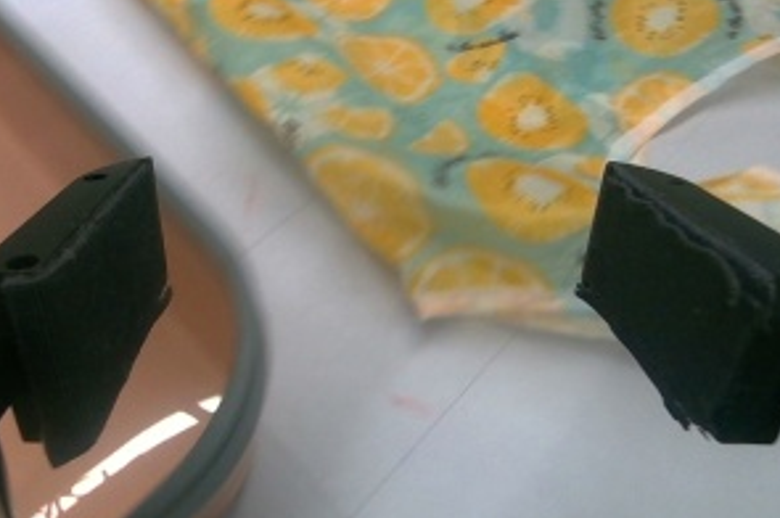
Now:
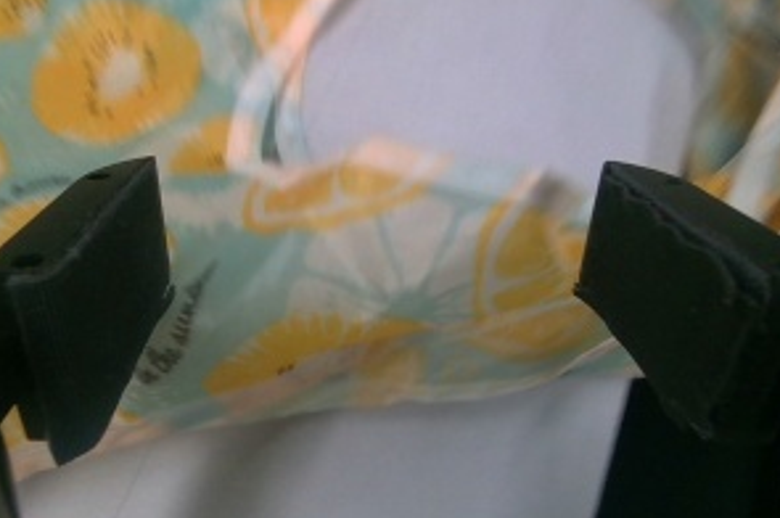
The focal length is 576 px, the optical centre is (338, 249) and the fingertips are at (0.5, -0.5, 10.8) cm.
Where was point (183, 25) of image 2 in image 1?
[576, 103]
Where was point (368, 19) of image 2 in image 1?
[696, 132]
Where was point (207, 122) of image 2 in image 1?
[590, 157]
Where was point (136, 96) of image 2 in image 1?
[541, 132]
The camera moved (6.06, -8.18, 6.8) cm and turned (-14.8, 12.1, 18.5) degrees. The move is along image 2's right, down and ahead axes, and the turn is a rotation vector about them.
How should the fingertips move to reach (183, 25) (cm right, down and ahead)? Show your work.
In image 1: (576, 103)
Lens distortion: small
With the camera's turn undone = (576, 103) rotated by (14.8, -12.1, -18.5) degrees = (379, -111)
Shift in x = 379 − 183 = 196 px
Pixels from centre = 379 − 338 = 41 px
Depth = (focal length × move right − pixels from centre × move ahead) / shift = (576 × 6.06 − 41 × 6.8) / 196 = (3490.56 − 278.8) / 196 = 3211.76 / 196 = 16.4 cm
Right of the camera = (x − centre x) × depth / focal length = (183 − 338) × 16.4 / 576 = -4.4 cm
Down from the camera = (y − centre y) × depth / focal length = (25 − 249) × 16.4 / 576 = -6.4 cm
From the fingertips = (right, down, depth) − fingertips = (-4.4, -6.4, 16.4) − (0.5, -0.5, 10.8) = (-4.9, -5.9, 5.6) cm
Between the fingers? no
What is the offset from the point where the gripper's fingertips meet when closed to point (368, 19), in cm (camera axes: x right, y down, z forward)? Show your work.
In image 1: (696, 132)
Lens distortion: small
With the camera's turn undone = (696, 132) rotated by (14.8, -12.1, -18.5) degrees = (497, -107)
Shift in x = 497 − 368 = 129 px
Pixels from centre = 497 − 338 = 159 px
Depth = (focal length × move right − pixels from centre × move ahead) / shift = (576 × 6.06 − 159 × 6.8) / 129 = (3490.56 − 1081.2) / 129 = 2409.36 / 129 = 18.7 cm
Right of the camera = (x − centre x) × depth / focal length = (368 − 338) × 18.7 / 576 = 1.0 cm
Down from the camera = (y − centre y) × depth / focal length = (19 − 249) × 18.7 / 576 = -7.5 cm
From the fingertips = (right, down, depth) − fingertips = (1.0, -7.5, 18.7) − (0.5, -0.5, 10.8) = (0.5, -7.0, 7.9) cm
Between the fingers? no
